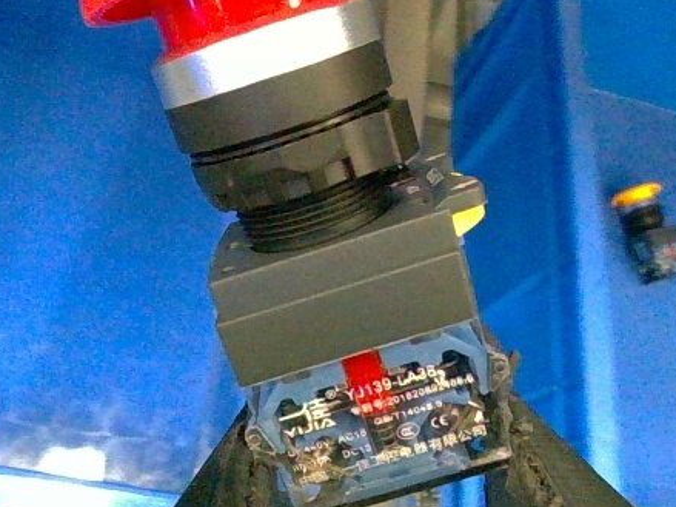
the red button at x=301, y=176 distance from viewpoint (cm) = 7
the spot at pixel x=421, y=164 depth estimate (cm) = 9
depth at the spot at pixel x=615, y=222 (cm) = 50
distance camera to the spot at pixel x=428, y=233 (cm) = 8
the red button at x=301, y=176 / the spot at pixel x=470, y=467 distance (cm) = 5
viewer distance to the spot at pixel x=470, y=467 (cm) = 8
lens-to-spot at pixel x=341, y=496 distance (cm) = 8
